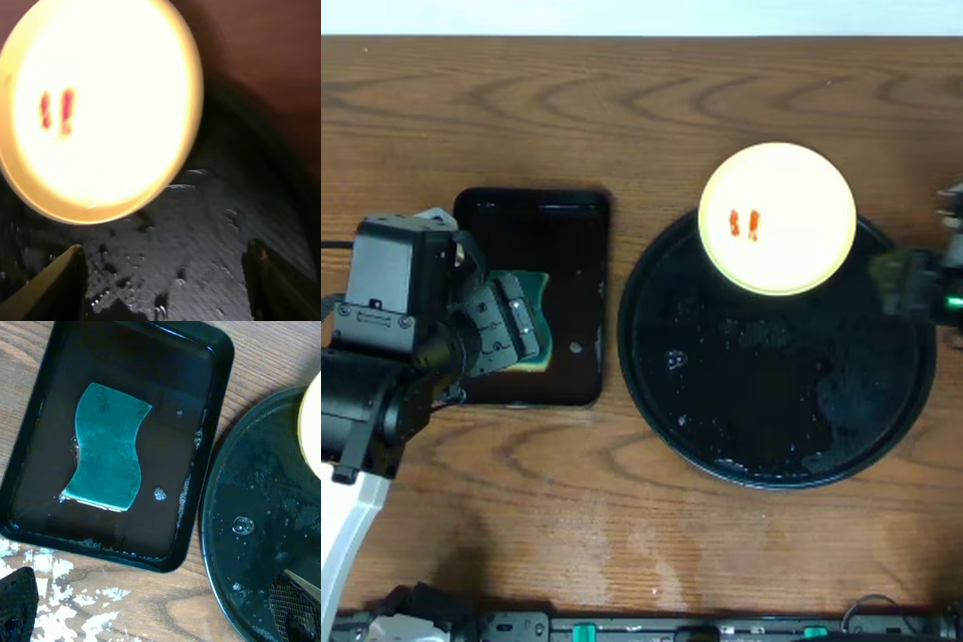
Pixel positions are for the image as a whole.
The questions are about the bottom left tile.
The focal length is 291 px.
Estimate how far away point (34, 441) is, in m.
0.293
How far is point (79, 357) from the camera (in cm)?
31.0
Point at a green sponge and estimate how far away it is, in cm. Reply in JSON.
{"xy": [105, 447], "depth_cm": 29.6}
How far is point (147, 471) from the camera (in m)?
0.323
